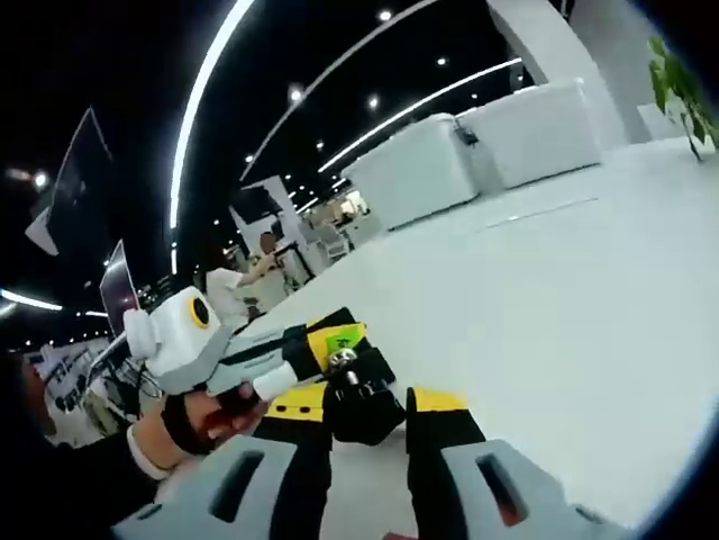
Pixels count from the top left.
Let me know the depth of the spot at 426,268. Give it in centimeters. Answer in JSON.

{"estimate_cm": 32.9}

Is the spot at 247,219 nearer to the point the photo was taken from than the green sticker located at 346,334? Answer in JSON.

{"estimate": false}

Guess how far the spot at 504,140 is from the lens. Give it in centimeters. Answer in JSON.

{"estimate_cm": 47.8}

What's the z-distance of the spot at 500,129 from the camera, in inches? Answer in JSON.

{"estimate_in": 18.4}

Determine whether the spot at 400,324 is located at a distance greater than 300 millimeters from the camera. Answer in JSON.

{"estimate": false}

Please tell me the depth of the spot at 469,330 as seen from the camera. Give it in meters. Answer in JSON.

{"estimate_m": 0.163}

